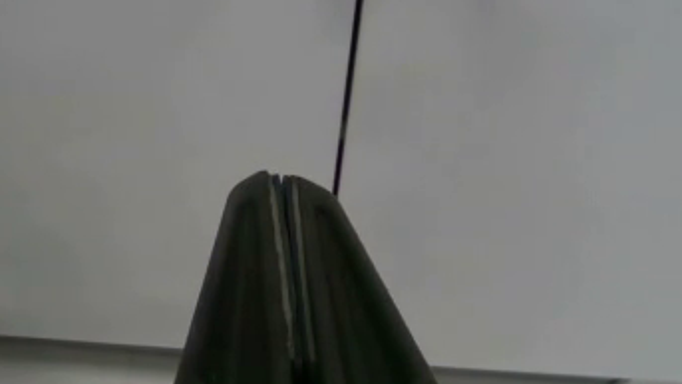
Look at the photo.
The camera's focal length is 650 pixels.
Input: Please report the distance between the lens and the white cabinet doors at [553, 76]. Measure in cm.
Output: 45.4 cm.
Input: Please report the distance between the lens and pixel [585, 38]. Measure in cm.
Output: 43.4 cm.
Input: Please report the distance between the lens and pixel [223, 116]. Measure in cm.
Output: 45.8 cm.
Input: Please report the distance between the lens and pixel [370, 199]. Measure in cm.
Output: 53.2 cm.
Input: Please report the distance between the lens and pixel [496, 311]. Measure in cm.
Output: 67.1 cm.
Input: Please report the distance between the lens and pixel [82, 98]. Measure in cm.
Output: 43.5 cm.
